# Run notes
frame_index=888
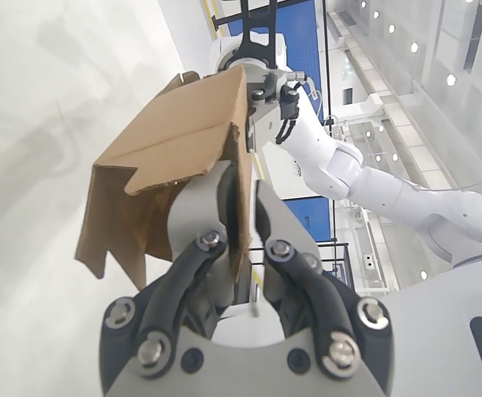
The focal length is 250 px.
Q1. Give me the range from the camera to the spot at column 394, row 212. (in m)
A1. 0.5 m

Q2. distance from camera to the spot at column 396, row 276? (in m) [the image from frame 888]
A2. 4.8 m

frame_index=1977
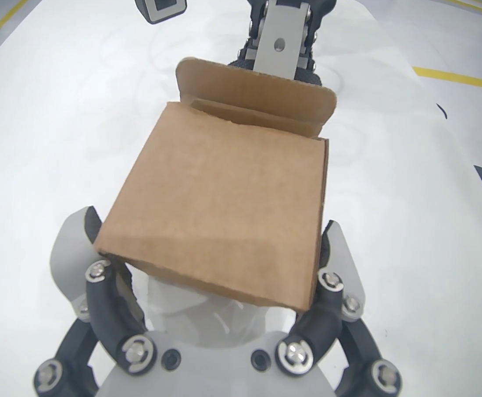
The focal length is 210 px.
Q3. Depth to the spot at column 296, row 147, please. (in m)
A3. 0.1 m

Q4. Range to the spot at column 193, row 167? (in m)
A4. 0.1 m

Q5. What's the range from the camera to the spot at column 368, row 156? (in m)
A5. 0.2 m

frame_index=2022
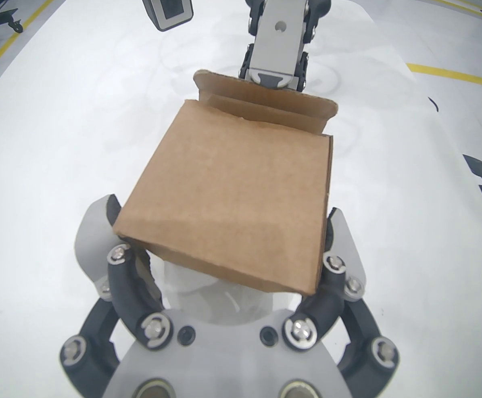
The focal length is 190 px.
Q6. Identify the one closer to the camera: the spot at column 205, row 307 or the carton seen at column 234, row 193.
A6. The carton seen at column 234, row 193

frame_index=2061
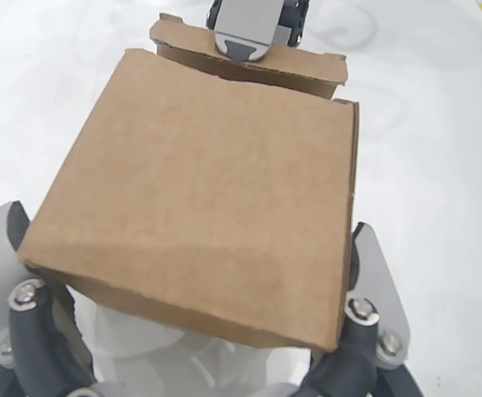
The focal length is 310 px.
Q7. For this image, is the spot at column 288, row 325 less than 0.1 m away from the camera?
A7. Yes

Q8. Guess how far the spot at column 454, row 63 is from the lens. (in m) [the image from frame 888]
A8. 4.0 m

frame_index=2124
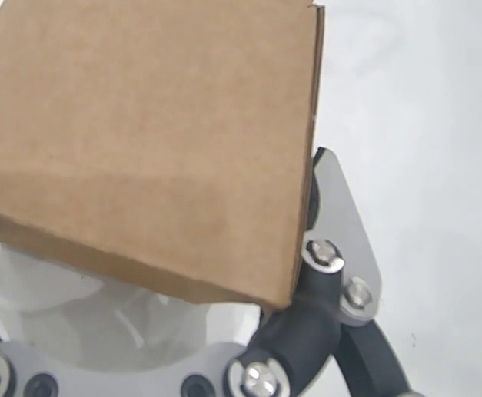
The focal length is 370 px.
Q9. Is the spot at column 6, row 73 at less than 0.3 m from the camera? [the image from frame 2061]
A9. Yes

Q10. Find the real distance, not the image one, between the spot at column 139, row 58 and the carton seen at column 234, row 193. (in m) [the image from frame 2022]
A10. 0.3 m

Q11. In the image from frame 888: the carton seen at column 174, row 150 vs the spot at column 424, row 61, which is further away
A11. The spot at column 424, row 61

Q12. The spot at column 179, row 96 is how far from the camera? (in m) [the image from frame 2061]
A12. 0.1 m

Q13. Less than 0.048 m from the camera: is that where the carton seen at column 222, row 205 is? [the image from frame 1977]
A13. No

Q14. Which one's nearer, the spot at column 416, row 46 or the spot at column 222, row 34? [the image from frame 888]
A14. The spot at column 222, row 34

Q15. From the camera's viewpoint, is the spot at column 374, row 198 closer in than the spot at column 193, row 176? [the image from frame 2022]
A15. No

